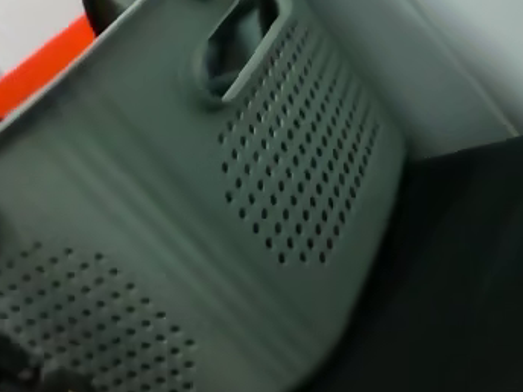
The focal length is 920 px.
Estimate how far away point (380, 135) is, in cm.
55.4
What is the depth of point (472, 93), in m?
0.56
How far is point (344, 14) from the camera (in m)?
0.57
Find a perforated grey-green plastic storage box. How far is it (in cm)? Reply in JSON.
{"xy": [178, 210], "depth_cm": 41.3}
